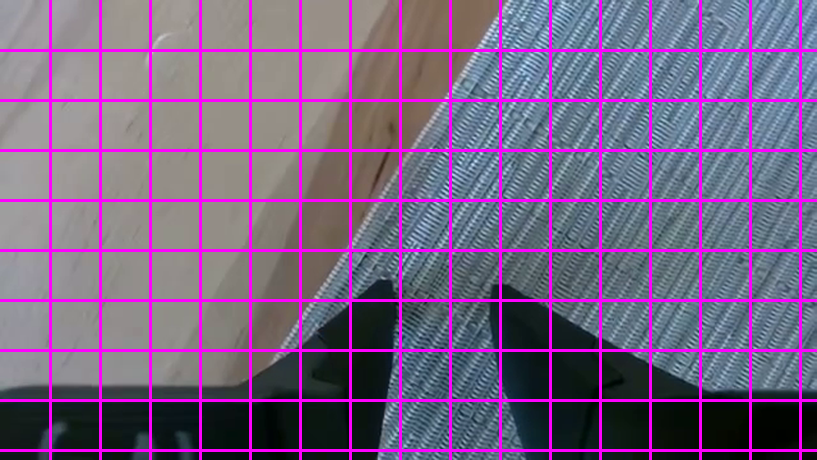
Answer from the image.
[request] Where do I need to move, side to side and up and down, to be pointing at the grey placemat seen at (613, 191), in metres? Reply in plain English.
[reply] Roughly 0.047 m to the right and 0.027 m up.
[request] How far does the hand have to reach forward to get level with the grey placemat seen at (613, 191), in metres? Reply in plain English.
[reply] Approximately 0.017 m.
